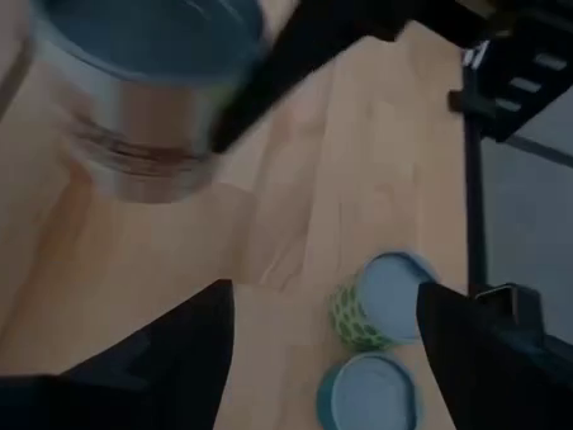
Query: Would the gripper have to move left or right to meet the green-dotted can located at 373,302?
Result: right
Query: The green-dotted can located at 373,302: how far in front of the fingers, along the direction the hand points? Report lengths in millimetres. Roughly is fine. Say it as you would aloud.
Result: one hundred forty-one millimetres
